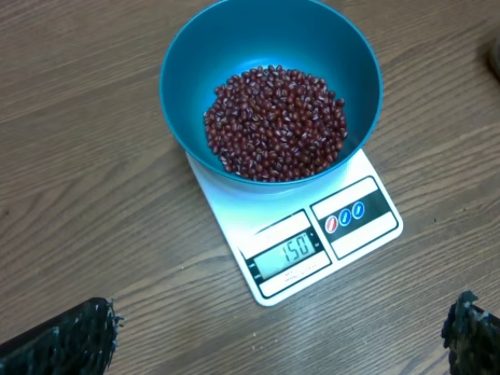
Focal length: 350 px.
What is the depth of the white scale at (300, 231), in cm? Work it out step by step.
Real span ≈ 15.3 cm
Edges: (224, 233), (369, 161)
Apparent span = √((369 − 224)² + (233 − 161)²) = 162 px
Distance = focal length × real span / apparent span = 350 × 15.3 / 162 = 33.1 cm
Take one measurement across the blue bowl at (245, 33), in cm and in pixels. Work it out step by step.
Real span ≈ 16.8 cm
Edges: (161, 93), (382, 93)
Apparent span = 382 − 161 = 221 px
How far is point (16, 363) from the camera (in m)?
0.063
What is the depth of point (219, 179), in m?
0.305
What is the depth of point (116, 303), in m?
0.311
